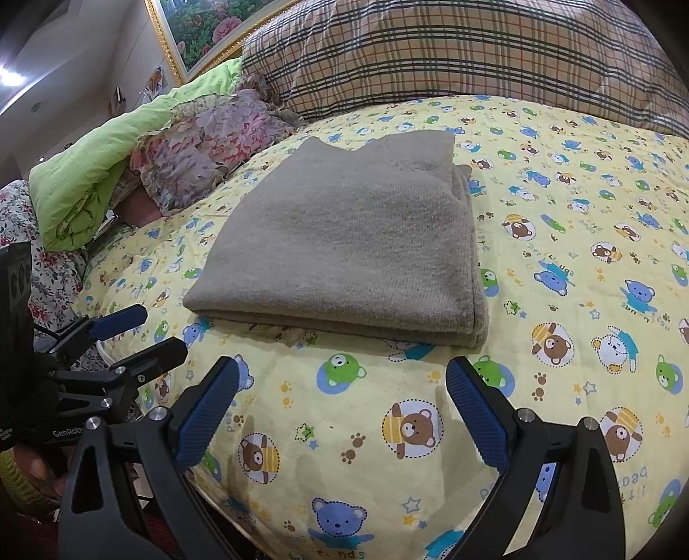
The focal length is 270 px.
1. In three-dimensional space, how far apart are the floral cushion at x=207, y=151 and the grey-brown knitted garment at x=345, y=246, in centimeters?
56.2
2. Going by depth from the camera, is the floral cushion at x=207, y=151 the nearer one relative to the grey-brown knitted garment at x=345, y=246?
no
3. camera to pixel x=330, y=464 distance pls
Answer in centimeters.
11.4
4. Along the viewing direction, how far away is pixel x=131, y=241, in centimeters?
44.1
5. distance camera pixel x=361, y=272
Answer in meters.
0.153
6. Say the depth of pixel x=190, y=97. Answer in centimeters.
50.3
